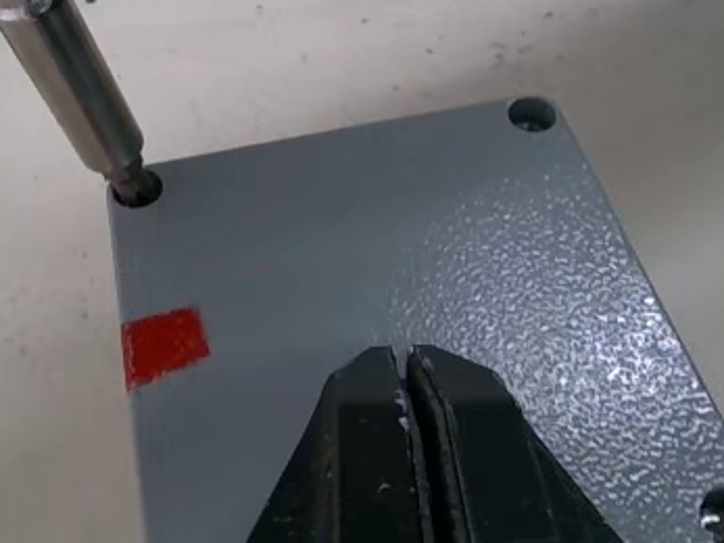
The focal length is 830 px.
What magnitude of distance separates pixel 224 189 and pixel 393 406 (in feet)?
0.163

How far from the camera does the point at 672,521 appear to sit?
0.319 feet

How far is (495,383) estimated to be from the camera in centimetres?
9.4

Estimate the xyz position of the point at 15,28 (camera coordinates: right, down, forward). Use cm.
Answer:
(-4.3, -3.0, 10.0)

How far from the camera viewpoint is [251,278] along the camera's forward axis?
11.2cm

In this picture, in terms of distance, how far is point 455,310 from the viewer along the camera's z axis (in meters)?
0.110

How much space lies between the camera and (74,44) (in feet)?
0.348

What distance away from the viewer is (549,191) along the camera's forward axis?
12.4 cm

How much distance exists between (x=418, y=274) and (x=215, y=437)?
0.035m

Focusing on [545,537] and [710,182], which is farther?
[710,182]

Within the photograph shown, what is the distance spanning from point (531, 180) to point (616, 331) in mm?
28

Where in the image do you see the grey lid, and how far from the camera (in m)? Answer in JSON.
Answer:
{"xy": [487, 287], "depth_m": 0.113}

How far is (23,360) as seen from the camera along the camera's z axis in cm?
16.9

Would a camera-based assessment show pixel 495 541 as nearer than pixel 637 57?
Yes

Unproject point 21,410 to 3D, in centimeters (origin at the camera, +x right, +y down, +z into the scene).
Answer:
(-6.9, 2.8, 16.2)

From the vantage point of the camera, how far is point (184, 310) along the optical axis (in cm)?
11.0

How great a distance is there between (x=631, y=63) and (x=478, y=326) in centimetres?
14.3
